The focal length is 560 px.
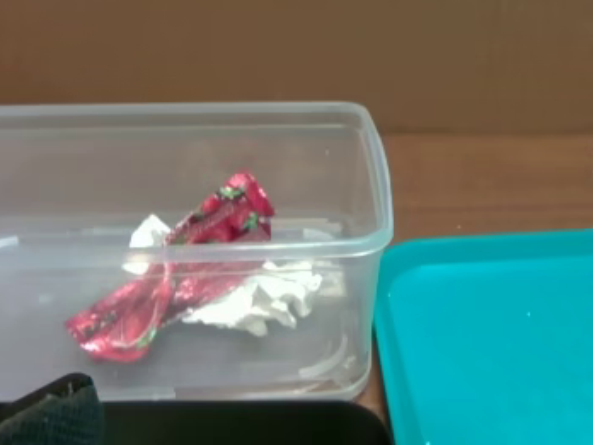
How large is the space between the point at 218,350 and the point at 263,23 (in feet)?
1.24

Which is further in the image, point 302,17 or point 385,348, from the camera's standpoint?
point 302,17

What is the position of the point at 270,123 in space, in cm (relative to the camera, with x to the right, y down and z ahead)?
(-1.8, -7.1, 40.0)

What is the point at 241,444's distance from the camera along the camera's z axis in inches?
10.21

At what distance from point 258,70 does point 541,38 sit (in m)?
0.30

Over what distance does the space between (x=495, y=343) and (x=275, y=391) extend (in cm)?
13.7

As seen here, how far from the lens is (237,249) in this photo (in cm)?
24.6

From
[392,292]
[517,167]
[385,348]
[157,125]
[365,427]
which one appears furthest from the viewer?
[517,167]

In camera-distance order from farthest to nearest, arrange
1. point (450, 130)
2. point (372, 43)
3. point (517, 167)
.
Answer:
point (450, 130) > point (372, 43) > point (517, 167)

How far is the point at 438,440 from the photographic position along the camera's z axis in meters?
0.28

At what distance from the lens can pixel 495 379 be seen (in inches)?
11.98

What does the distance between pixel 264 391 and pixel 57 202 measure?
0.24 meters

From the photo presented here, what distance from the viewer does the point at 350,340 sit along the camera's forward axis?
11.52 inches

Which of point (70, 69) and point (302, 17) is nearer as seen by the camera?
point (302, 17)

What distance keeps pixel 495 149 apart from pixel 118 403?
456 mm

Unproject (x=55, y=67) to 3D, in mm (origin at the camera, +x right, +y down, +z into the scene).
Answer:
(-253, -165, 618)

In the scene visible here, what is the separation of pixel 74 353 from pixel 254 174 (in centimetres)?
17.9

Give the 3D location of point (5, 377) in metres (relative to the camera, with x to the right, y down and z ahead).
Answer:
(-0.152, 0.082, 0.315)

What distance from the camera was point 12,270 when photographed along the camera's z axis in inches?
10.23

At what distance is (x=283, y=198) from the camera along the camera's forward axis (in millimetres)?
430

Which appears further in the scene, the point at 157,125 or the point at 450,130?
the point at 450,130

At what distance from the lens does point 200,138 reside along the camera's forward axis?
408 mm

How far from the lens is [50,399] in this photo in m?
0.09
